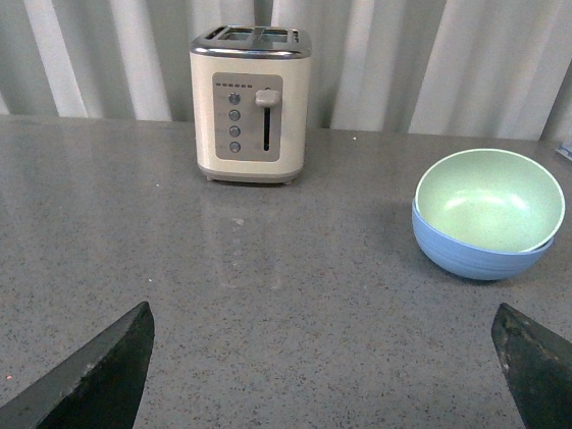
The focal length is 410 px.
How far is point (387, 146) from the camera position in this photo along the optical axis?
2.481 ft

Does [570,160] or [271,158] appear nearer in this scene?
[271,158]

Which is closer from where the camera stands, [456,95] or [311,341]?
[311,341]

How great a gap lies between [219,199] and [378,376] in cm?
32.4

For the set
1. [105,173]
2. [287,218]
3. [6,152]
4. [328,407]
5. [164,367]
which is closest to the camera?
[328,407]

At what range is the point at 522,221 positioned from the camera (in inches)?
16.60

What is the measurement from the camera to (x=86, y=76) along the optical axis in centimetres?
77.6

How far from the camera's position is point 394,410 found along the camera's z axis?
0.272 m

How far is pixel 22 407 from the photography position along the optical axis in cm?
6.3

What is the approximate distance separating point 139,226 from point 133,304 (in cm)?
13.8

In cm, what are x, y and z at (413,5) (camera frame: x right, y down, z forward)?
(21.6, -35.4, 70.3)

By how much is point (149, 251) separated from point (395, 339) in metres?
0.262

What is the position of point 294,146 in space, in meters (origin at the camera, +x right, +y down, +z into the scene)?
(0.011, -0.089, 0.537)

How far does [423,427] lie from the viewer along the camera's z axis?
26.1 cm

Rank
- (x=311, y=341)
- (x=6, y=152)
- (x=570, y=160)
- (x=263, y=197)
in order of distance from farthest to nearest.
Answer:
(x=570, y=160), (x=6, y=152), (x=263, y=197), (x=311, y=341)

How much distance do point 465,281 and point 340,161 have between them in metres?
0.330

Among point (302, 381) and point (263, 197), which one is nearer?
point (302, 381)

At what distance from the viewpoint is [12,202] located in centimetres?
51.4

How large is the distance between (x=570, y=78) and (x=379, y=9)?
38.6cm

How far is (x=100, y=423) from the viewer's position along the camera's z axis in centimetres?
7.4

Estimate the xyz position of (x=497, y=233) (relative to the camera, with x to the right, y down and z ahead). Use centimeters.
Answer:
(22.7, 2.1, 43.8)

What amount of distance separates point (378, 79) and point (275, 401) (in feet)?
2.093

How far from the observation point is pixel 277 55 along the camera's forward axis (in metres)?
0.474
